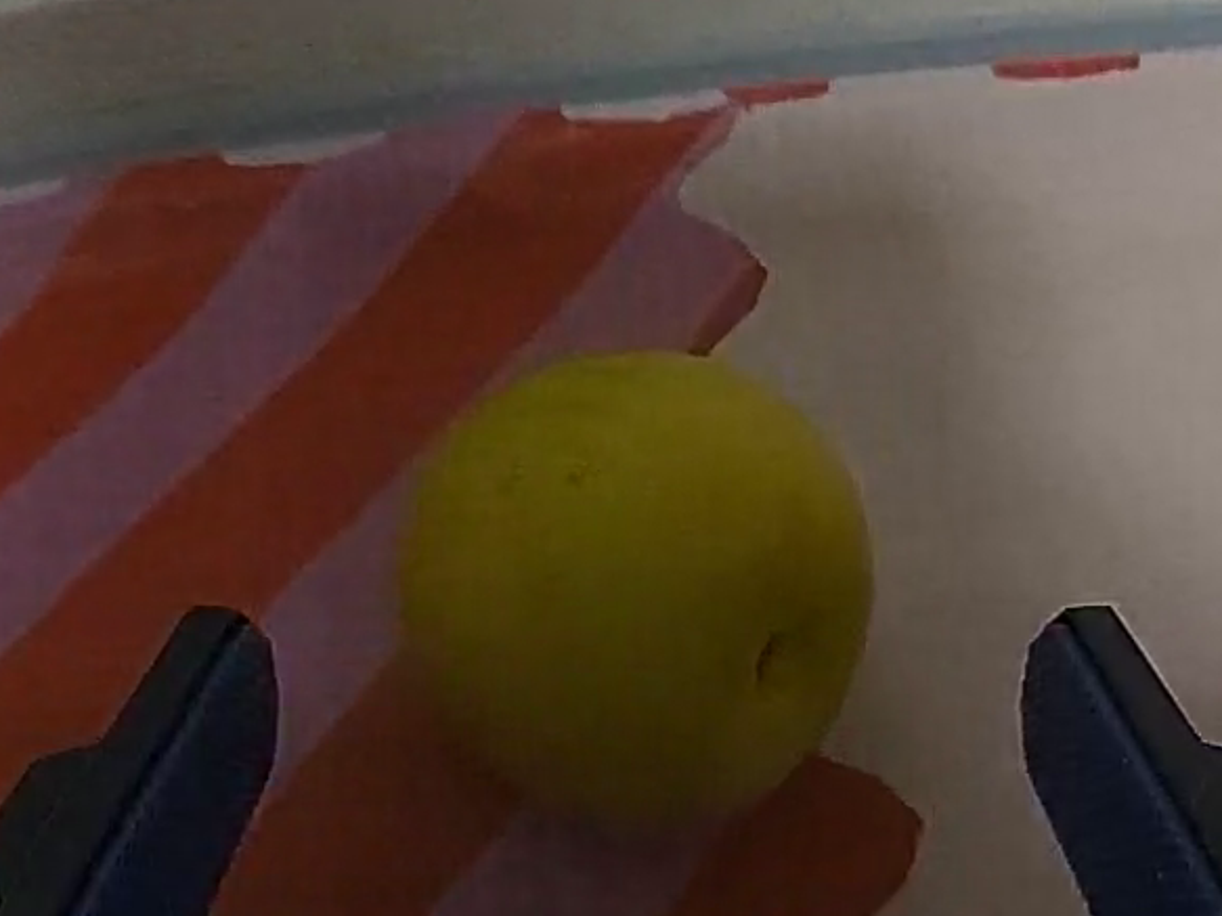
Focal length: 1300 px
The yellow-green fruit at 636,573 — depth, in m?
roughly 0.112 m
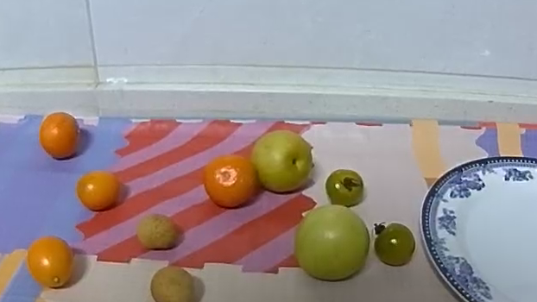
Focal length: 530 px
The larger apple at 281,157 — depth, in m?
roughly 0.406 m
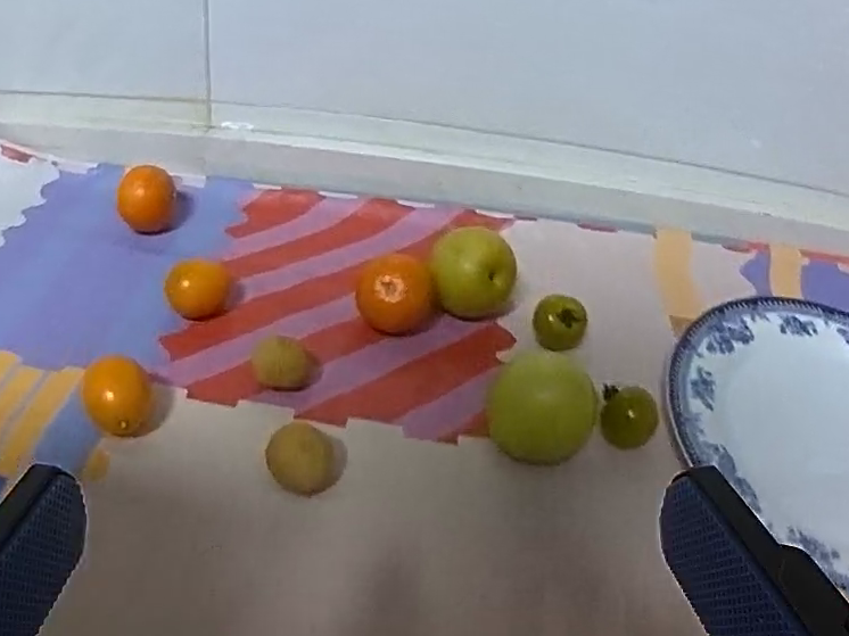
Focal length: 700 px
The smaller yellow fruit at 303,461 — depth, in m?
roughly 0.273 m
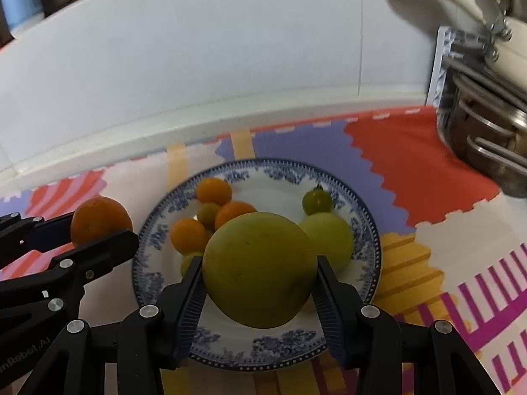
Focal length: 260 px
The yellow-green fruit at 258,260 — depth, in m?
roughly 0.089 m
